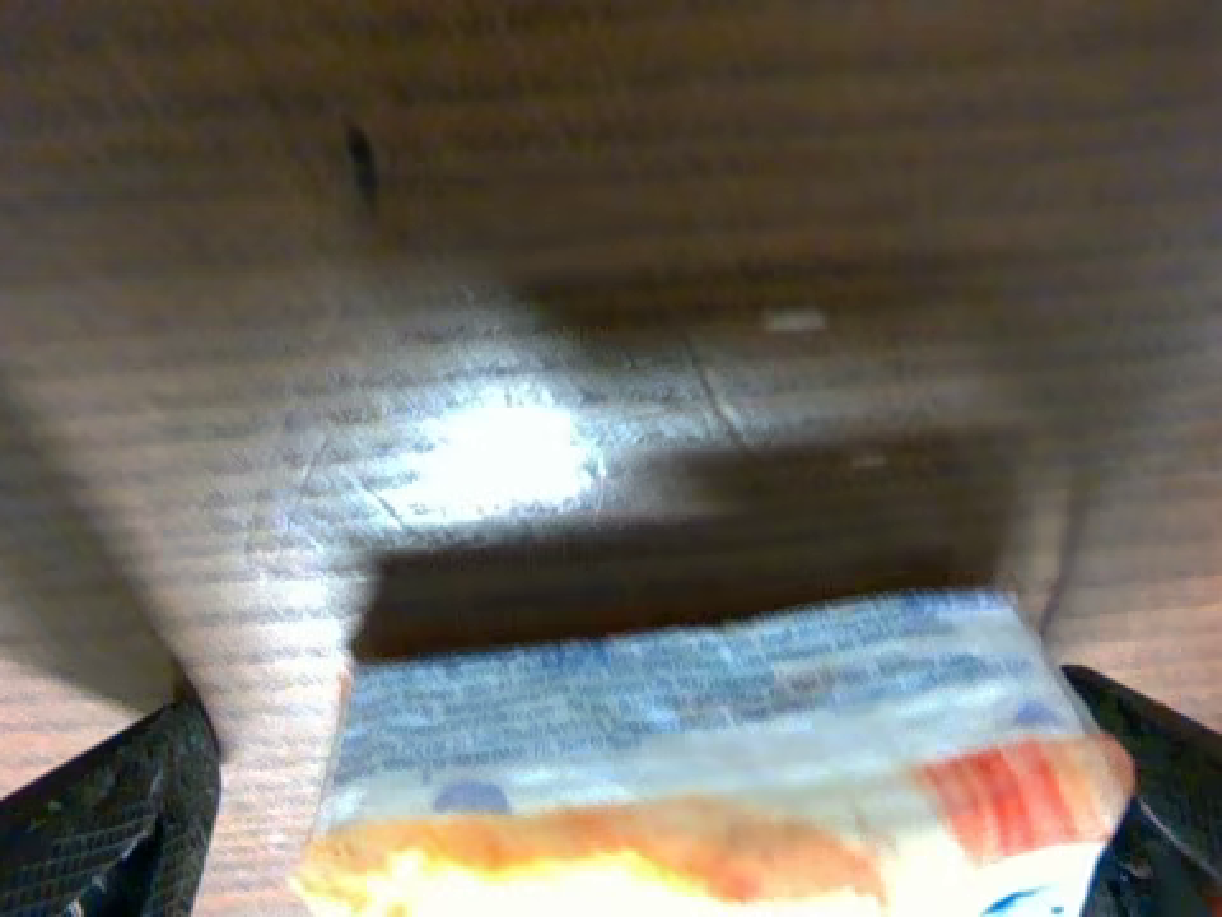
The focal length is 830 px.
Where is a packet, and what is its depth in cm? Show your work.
Location: (823, 760)
Endpoints: (336, 759), (1122, 751)
Span in the image = √((1122 − 336)² + (759 − 751)²) = 786 px
Actual span ≈ 7.6 cm
Depth = focal length × actual span ÷ span in the image = 830 × 7.6 ÷ 786 = 8.0 cm
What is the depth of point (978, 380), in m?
0.078
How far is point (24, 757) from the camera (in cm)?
9.6
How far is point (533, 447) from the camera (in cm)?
7.8
